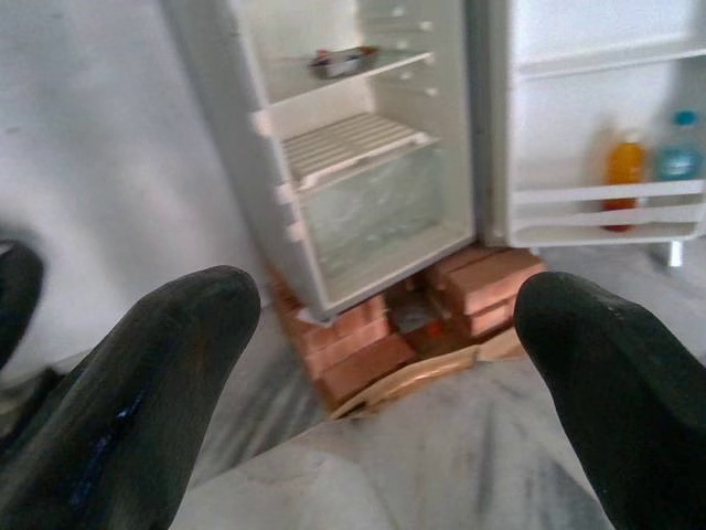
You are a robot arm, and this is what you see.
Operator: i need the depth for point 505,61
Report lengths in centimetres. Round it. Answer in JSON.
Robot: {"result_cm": 72}
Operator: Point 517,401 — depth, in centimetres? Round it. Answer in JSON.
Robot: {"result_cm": 93}
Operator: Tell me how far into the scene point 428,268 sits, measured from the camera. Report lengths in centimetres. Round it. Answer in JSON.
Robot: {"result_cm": 108}
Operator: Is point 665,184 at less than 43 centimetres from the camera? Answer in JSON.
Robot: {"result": false}
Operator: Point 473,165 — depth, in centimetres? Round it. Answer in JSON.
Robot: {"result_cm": 93}
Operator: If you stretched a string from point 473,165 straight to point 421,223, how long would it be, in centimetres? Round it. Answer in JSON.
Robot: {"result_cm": 20}
